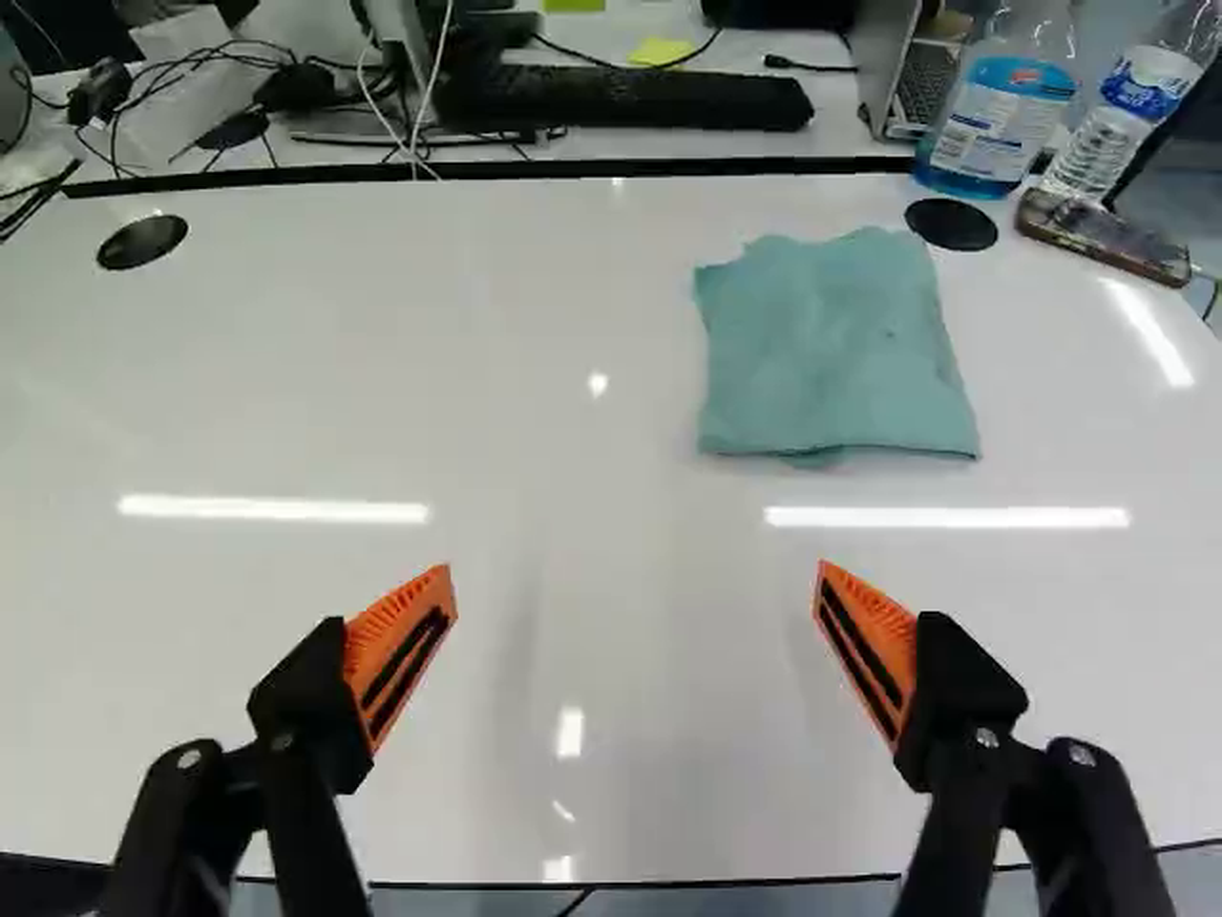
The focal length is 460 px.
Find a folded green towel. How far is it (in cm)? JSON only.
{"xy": [833, 342], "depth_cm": 33.7}
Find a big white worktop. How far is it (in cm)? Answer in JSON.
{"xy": [382, 383], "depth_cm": 35.5}
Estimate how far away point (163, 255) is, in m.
0.44
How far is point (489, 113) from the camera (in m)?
0.53
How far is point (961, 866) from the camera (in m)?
0.08
